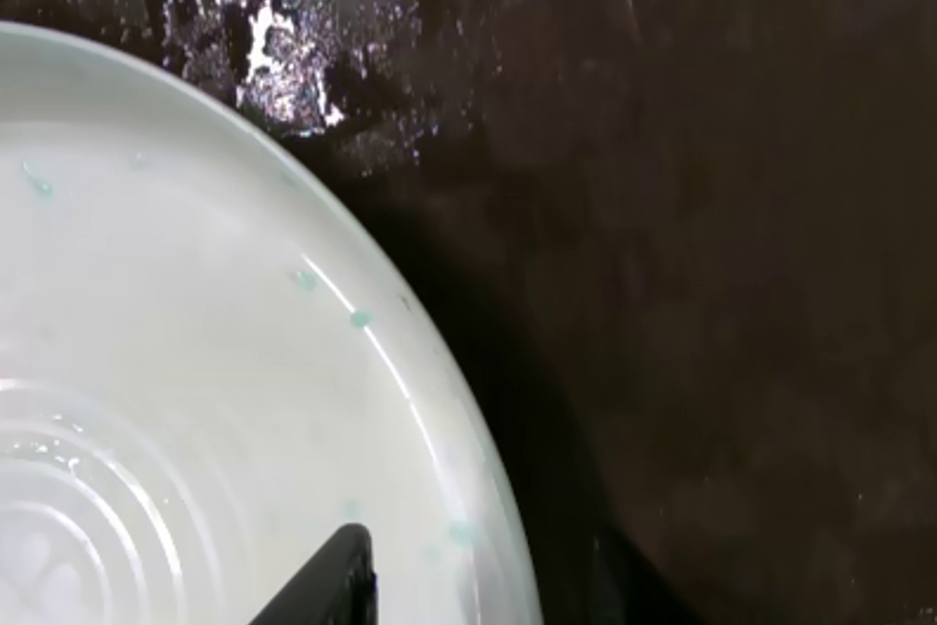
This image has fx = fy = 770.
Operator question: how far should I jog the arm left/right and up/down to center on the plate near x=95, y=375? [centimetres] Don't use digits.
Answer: left: seven centimetres, then up: zero centimetres
